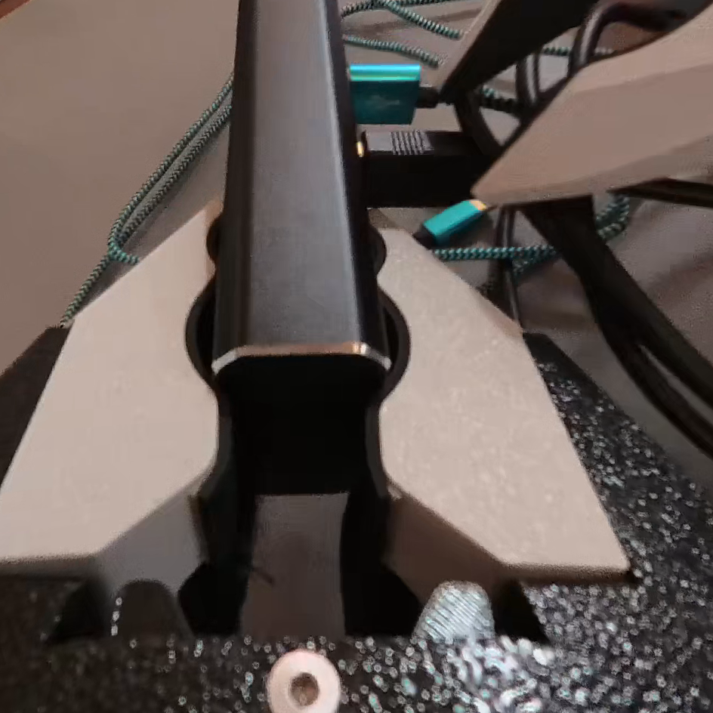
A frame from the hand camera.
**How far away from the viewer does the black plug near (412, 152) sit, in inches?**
I'd say 4.6 inches.

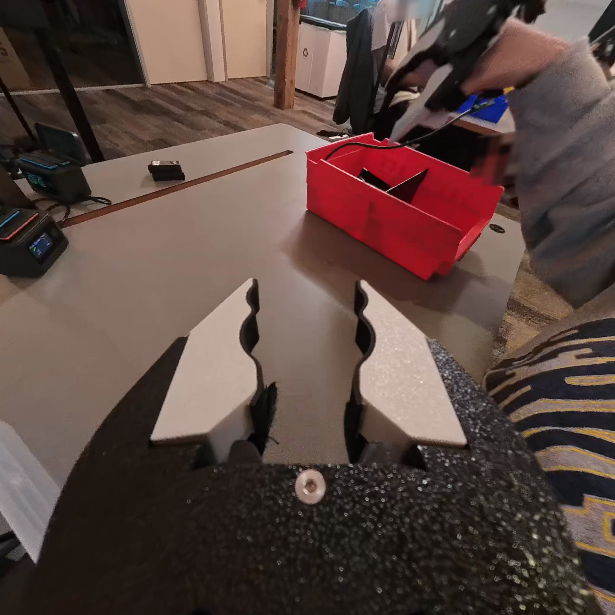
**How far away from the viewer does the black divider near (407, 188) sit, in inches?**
I'd say 18.6 inches.

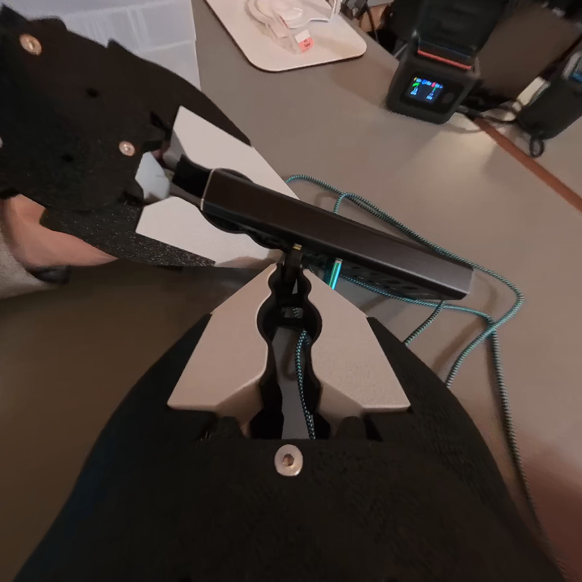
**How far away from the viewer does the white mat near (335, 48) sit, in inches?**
I'd say 12.5 inches.

